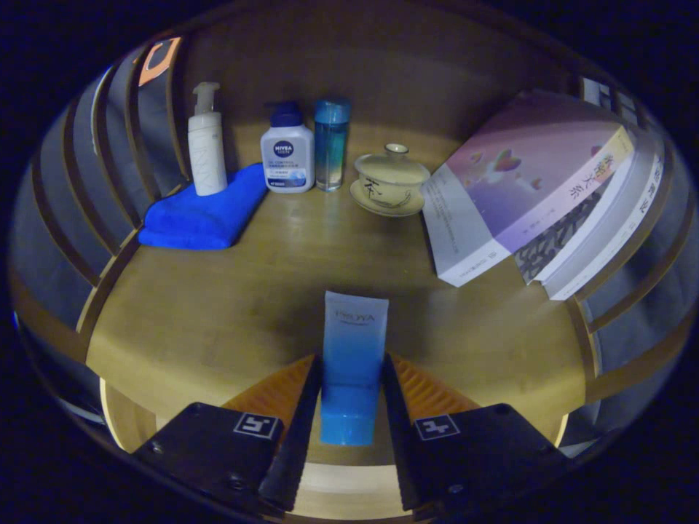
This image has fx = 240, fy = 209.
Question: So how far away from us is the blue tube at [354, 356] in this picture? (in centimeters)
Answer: ~12.1 centimeters

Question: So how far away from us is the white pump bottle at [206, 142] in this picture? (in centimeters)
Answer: ~19.8 centimeters

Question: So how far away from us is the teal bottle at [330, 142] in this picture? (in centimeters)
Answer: ~22.6 centimeters

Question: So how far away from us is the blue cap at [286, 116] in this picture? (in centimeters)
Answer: ~18.8 centimeters

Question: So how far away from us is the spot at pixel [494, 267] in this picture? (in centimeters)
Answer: ~21.6 centimeters

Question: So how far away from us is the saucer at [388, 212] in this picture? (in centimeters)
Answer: ~24.4 centimeters

